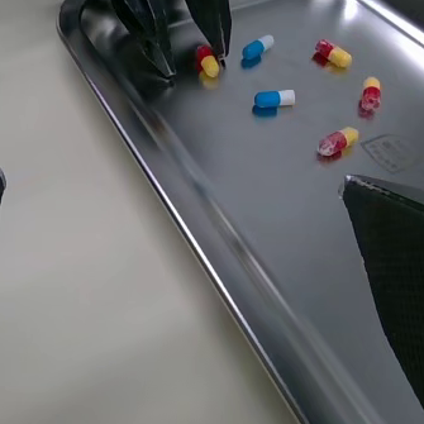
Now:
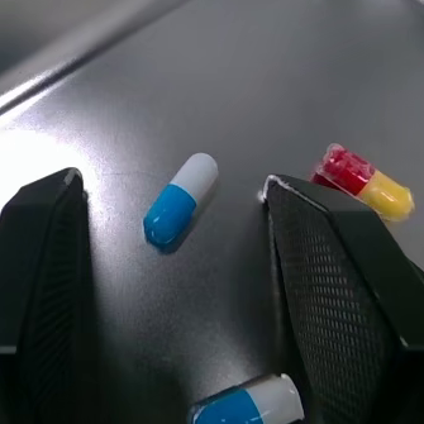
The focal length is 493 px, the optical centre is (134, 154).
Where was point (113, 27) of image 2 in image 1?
[235, 1]
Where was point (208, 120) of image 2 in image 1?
[270, 32]
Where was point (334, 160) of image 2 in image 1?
[321, 41]
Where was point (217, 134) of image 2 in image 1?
[273, 36]
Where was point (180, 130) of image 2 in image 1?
[258, 34]
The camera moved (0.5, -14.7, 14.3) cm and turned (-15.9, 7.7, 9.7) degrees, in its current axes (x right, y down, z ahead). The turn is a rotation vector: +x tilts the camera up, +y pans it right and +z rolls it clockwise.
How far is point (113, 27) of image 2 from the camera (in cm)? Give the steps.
Match in image 1: (235, 1)
Lens distortion: small
With the camera's turn undone = (235, 1) rotated by (15.9, -7.7, -9.7) degrees = (134, -175)
Parallax in y = -175 − 27 = -202 px
Pixels from centre = -175 − 154 = -329 px
Depth = (focal length × move down − pixels from centre × move ahead) ÷ parallax = (493 × (-14.7) − (-329) × 14.3) ÷ (-202) = (-7247.1 − (-4704.7)) ÷ (-202) = -2542.4 ÷ (-202) = 12.6 cm
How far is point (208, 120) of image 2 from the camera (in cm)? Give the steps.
Match in image 1: (270, 32)
Lens distortion: small
With the camera's turn undone = (270, 32) rotated by (15.9, -7.7, -9.7) degrees = (176, -141)
Parallax in y = -141 − 120 = -261 px
Pixels from centre = -141 − 154 = -295 px
Depth = (focal length × move down − pixels from centre × move ahead) ÷ parallax = (493 × (-14.7) − (-295) × 14.3) ÷ (-261) = (-7247.1 − (-4218.5)) ÷ (-261) = -3028.6 ÷ (-261) = 11.6 cm
